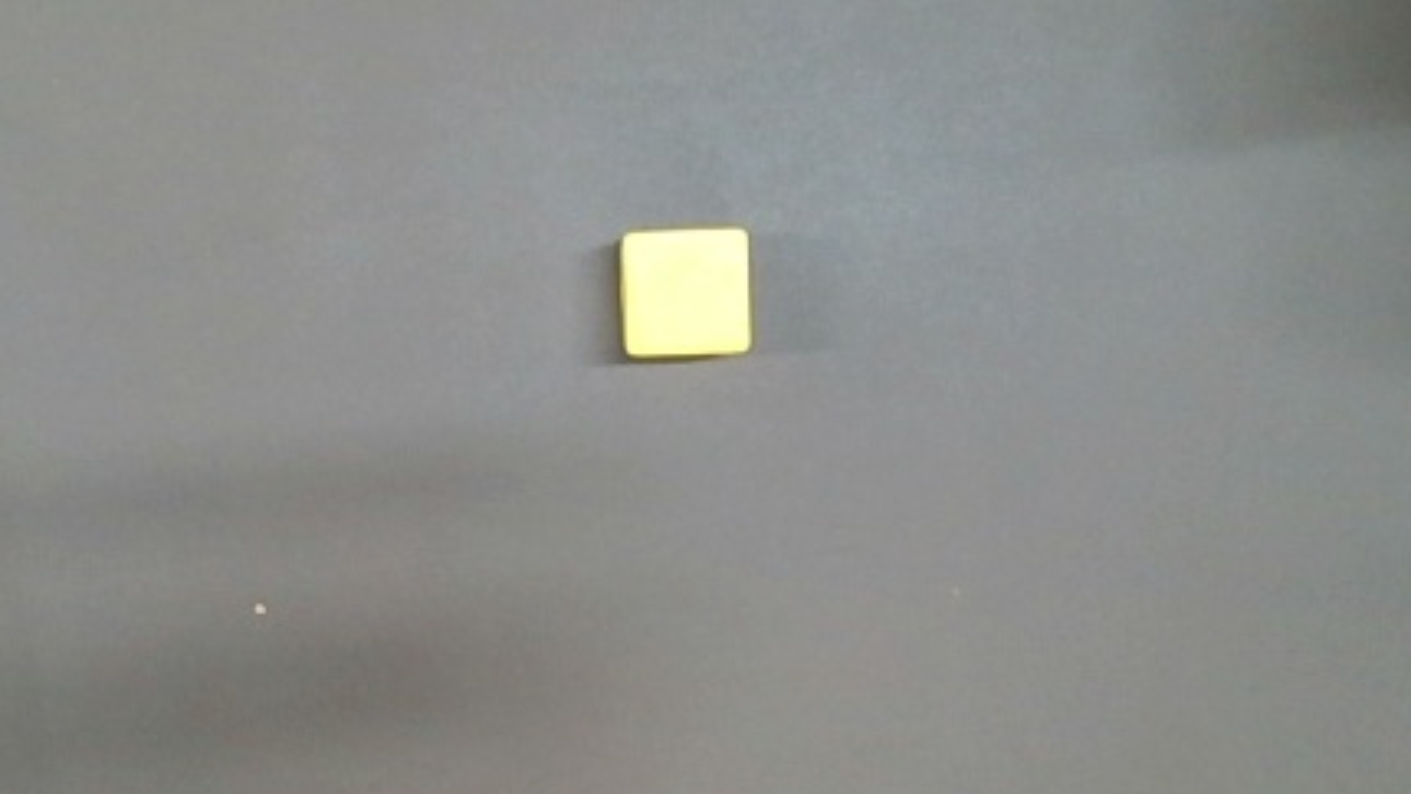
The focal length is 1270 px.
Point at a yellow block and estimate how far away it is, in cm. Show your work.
Pixel: (690, 273)
Endpoints: (621, 292), (749, 292)
Apparent size = 749 - 621 = 128 px
True size ≈ 5.0 cm
Depth = focal length × true size / apparent size = 1270 × 5.0 / 128 = 49.6 cm
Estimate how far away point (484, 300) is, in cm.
55.6
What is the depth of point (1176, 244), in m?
0.54
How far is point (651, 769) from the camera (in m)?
0.58
